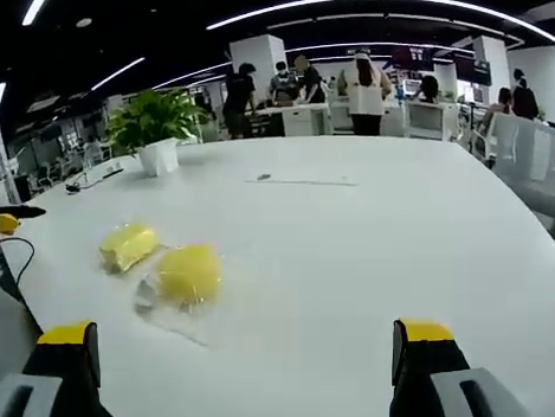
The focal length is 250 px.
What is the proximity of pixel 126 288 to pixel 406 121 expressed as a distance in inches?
104.53

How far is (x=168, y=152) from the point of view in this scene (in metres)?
0.832

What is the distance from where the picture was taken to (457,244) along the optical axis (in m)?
0.307

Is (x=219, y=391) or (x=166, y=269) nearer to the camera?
(x=219, y=391)

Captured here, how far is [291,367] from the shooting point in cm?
19.1

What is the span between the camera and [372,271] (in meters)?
0.294

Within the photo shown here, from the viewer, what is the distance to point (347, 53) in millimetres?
5383

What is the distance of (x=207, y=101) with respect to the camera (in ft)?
17.309

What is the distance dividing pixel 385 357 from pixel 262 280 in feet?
0.583

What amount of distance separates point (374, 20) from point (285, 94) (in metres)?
3.034

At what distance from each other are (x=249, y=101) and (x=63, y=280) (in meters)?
3.494

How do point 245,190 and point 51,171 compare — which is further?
point 51,171

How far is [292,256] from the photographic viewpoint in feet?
1.127

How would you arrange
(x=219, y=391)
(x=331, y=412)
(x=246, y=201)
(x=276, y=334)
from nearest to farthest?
(x=331, y=412) < (x=219, y=391) < (x=276, y=334) < (x=246, y=201)

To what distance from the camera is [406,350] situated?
0.076m

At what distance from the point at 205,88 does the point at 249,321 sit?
238.49 inches

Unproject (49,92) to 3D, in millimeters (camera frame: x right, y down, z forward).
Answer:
(-5028, -2749, 3363)

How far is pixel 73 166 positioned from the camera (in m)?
4.499

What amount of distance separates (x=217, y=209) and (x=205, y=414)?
1.346 ft

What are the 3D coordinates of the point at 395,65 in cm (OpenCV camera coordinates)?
(154.8, -178.3, 251.6)

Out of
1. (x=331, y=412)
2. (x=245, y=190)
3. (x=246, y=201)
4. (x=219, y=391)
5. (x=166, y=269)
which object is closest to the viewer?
(x=331, y=412)

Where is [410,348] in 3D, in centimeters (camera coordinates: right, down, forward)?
(5.3, 5.2, 7.5)
